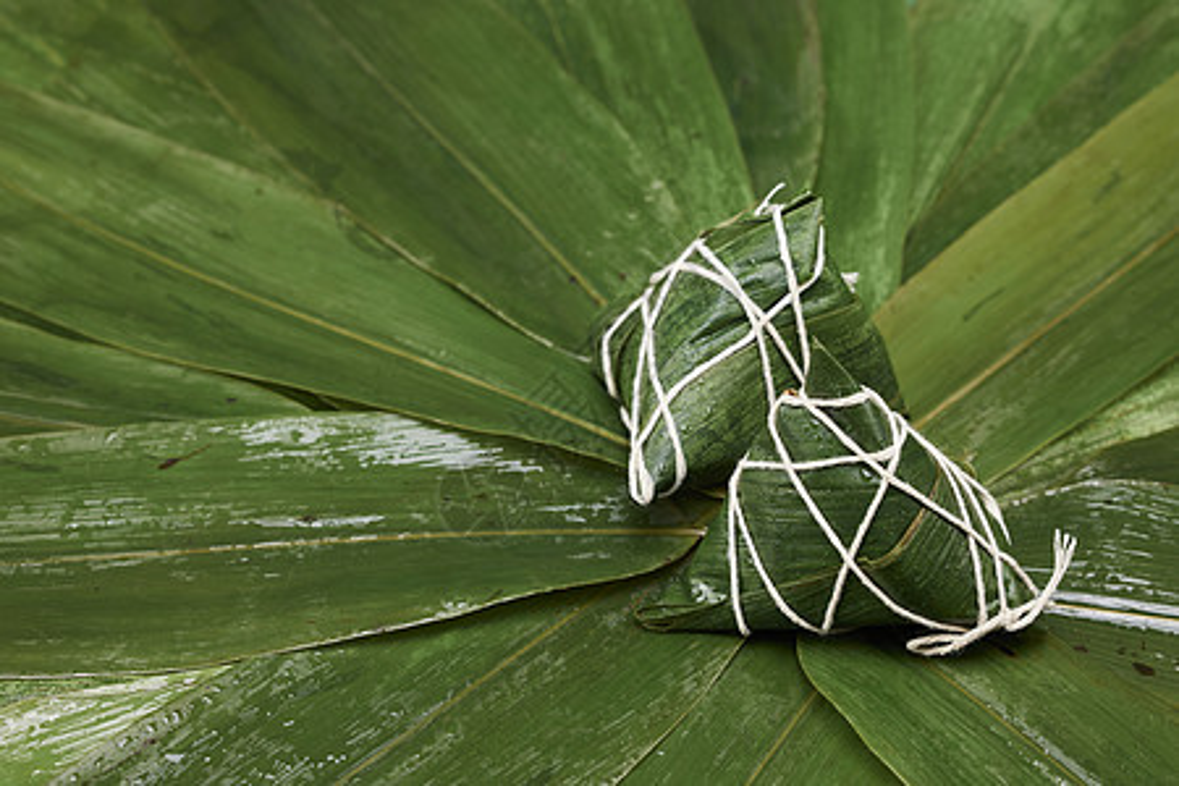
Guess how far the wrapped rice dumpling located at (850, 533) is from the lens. roughly 39 cm
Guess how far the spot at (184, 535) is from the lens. roughly 42 cm
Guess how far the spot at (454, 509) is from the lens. roughly 43 cm
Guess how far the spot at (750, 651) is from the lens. roughly 41 cm
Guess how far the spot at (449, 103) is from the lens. roughly 51 cm
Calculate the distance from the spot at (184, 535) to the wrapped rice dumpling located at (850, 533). roughly 16 cm
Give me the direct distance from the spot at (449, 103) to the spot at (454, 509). roughly 15 cm
